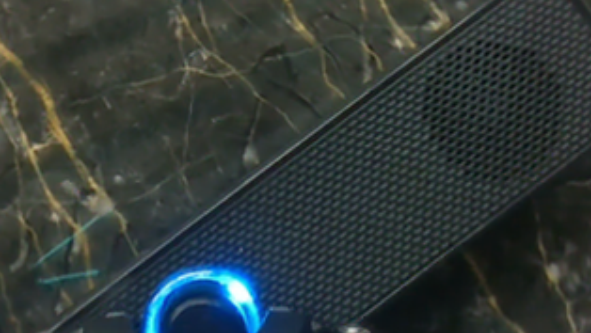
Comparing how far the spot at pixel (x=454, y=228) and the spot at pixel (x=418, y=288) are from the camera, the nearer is the spot at pixel (x=454, y=228).
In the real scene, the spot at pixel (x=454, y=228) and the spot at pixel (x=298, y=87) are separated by 83 mm, point to point.
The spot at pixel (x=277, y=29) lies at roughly 316 mm from the camera.
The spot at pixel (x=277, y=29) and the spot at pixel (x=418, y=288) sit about 109 mm from each other.
